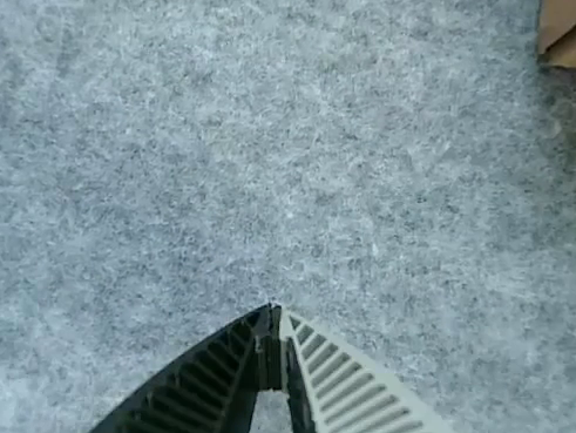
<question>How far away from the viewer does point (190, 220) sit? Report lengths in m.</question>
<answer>Somewhere near 0.135m.</answer>
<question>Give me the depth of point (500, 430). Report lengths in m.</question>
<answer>The depth is 0.132m.</answer>
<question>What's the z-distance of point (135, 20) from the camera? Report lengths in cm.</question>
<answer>Maybe 13.7cm.</answer>
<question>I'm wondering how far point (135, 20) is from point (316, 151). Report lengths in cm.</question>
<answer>I'd say 5.6cm.</answer>
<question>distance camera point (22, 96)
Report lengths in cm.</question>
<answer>About 13.7cm.</answer>
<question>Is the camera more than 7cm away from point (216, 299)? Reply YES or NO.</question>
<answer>YES.</answer>
